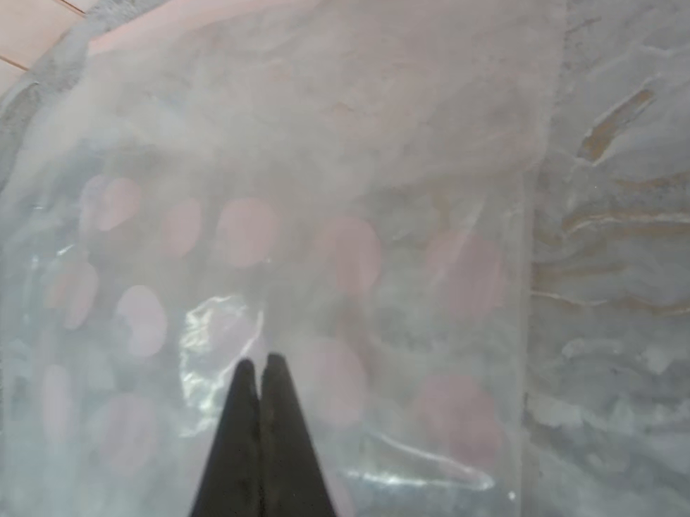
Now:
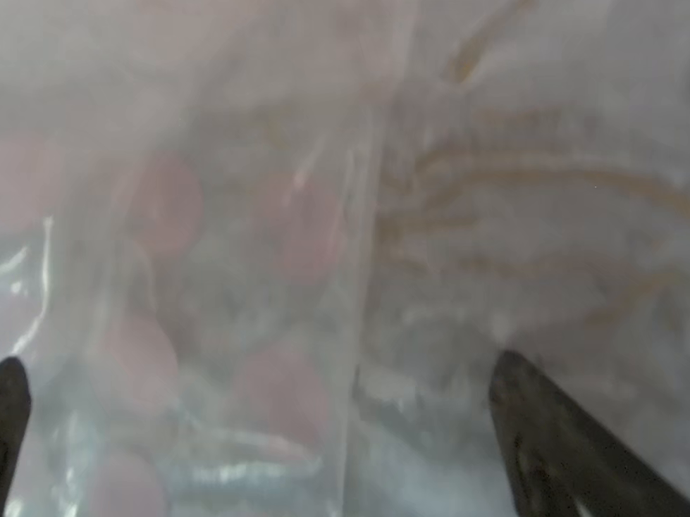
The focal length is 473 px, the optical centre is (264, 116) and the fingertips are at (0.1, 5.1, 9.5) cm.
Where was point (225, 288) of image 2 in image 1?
[404, 323]
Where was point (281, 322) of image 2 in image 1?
[454, 352]
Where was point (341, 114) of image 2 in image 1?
[495, 185]
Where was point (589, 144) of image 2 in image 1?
out of view
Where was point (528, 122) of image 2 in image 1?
[660, 188]
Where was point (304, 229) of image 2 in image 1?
[470, 274]
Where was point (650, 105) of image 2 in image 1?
out of view
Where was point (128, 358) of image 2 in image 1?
[324, 378]
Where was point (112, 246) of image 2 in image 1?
[312, 286]
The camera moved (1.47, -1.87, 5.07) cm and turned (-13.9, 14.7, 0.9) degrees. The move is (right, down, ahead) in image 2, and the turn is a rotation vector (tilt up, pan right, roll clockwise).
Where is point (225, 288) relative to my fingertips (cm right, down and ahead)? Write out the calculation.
Match in image 1: (404, 323)
Lens distortion: small
With the camera's turn undone = (404, 323) rotated by (13.9, -14.7, -0.9) degrees = (275, 190)
Disparity in y = 190 − 288 = -98 px
Pixels from centre = 190 − 116 = 74 px
Depth = (focal length × move down − pixels from centre × move ahead) ÷ disparity = (473 × (-1.87) − 74 × 5.07) ÷ (-98) = (-884.51 − 375.18) ÷ (-98) = -1259.69 ÷ (-98) = 12.9 cm
Right of the camera ≈ -1.0 cm
Down from the camera ≈ 4.4 cm
From the fingertips = (right, down, depth) − fingertips = (-1.0, 4.4, 12.9) − (0.1, 5.1, 9.5) = (-1.1, -0.7, 3.4) cm
Would closing now pinch that exact spot? no
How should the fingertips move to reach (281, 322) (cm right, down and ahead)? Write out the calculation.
Match in image 1: (454, 352)
Lens distortion: small
With the camera's turn undone = (454, 352) rotated by (13.9, -14.7, -0.9) degrees = (316, 210)
Disparity in y = 210 − 322 = -112 px
Pixels from centre = 210 − 116 = 94 px
Depth = (focal length × move down − pixels from centre × move ahead) ÷ disparity = (473 × (-1.87) − 94 × 5.07) ÷ (-112) = (-884.51 − 476.58) ÷ (-112) = -1361.09 ÷ (-112) = 12.2 cm
Right of the camera ≈ 0.5 cm
Down from the camera ≈ 4.9 cm
From the fingertips = (right, down, depth) − fingertips = (0.5, 4.9, 12.2) − (0.1, 5.1, 9.5) = (0.4, -0.2, 2.7) cm
Would closing now pinch that exact spot? no
